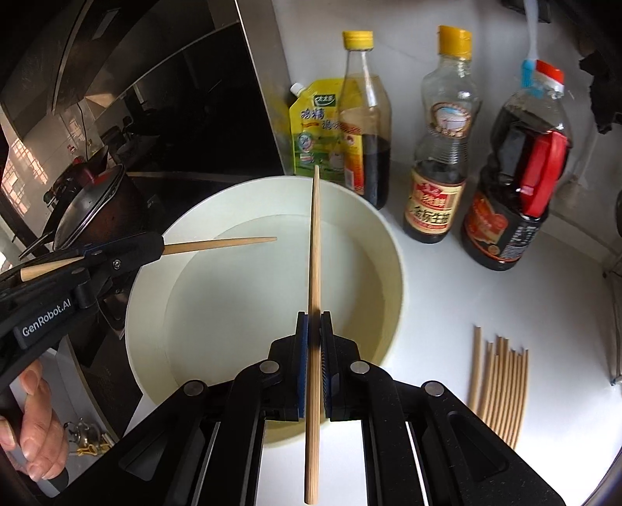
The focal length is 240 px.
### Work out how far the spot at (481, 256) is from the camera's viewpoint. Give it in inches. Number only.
9.8

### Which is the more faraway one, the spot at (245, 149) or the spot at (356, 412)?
spot at (245, 149)

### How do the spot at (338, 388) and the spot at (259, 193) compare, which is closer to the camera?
spot at (338, 388)

